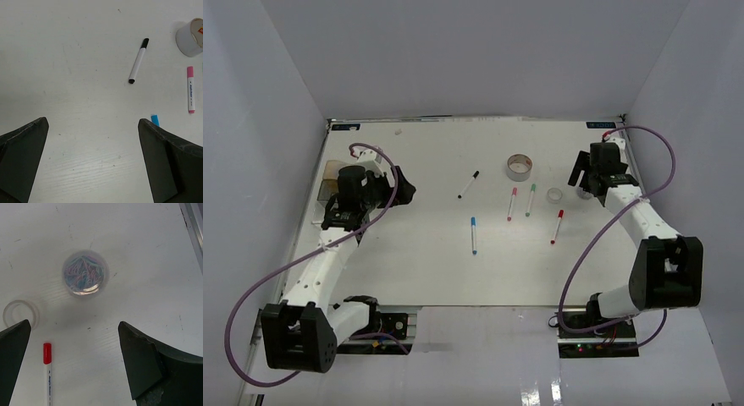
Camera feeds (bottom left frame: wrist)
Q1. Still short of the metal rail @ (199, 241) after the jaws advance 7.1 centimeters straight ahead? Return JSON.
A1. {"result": true}

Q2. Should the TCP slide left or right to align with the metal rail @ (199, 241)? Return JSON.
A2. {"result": "right"}

